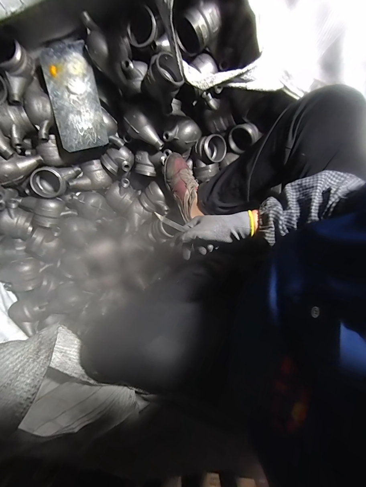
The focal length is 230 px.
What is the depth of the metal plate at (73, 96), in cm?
56.6
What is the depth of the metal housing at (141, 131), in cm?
60.4
